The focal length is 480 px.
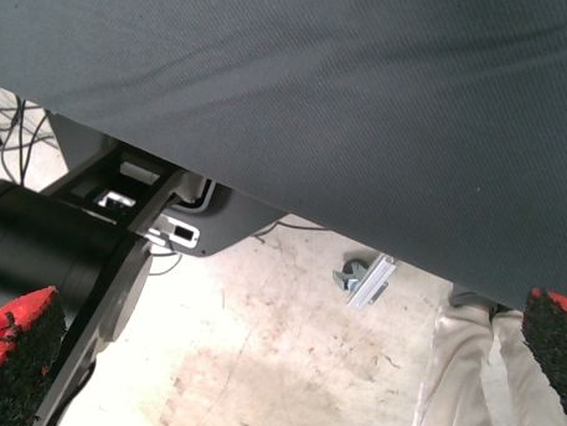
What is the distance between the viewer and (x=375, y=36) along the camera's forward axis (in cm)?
13.3

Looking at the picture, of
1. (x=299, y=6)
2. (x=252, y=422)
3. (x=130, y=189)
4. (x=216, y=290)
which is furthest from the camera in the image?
(x=252, y=422)

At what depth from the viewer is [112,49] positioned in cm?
14.7

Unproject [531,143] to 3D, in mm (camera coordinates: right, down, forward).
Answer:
(73, -21, 145)

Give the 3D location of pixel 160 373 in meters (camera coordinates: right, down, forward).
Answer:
(-0.491, 0.638, 1.901)

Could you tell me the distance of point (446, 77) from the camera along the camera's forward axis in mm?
137

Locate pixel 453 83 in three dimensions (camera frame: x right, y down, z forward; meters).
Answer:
(0.048, -0.037, 0.137)

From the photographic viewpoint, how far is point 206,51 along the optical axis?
0.143 meters

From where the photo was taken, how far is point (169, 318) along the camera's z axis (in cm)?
167.1

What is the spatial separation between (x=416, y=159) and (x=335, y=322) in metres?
1.411

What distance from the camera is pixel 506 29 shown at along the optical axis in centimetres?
12.6

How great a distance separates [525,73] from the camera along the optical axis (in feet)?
0.435

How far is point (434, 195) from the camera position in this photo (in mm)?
161

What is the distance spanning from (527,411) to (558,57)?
1.062 meters

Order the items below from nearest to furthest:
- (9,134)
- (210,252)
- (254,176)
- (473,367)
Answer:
(254,176)
(210,252)
(473,367)
(9,134)

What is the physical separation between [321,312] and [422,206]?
1.374 metres

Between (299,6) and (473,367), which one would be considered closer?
(299,6)

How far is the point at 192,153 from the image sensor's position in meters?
0.166

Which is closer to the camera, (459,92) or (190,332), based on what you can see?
(459,92)

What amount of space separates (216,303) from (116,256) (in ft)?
3.787

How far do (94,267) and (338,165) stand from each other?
33.9 cm

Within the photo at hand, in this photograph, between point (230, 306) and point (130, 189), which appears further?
point (230, 306)
